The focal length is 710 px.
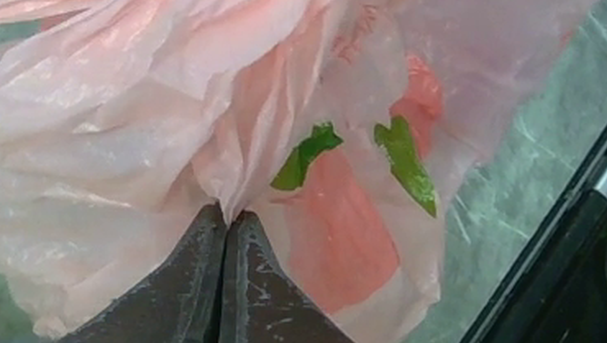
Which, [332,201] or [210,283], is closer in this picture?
[210,283]

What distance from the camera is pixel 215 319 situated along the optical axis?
0.09m

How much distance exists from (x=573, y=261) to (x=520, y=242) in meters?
0.03

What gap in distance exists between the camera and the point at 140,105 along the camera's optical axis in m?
0.14

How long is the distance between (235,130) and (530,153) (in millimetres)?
257

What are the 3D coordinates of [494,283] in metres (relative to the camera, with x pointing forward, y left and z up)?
(0.343, -0.090, -0.052)

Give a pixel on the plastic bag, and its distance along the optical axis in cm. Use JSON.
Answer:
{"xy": [225, 38], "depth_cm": 13.4}

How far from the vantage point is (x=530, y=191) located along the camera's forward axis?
14.15 inches

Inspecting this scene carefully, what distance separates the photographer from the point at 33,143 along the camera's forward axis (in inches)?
5.37

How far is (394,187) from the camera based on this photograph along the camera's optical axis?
21.4 centimetres

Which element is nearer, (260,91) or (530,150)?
(260,91)

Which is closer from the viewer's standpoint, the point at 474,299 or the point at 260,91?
the point at 260,91

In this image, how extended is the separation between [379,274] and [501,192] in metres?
0.17

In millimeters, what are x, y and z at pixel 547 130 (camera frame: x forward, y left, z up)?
(371, -125, 21)

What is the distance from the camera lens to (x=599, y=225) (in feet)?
1.18

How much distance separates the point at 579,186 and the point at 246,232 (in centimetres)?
28.7

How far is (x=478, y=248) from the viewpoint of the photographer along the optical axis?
1.131ft

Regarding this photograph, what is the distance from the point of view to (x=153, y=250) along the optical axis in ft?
0.49
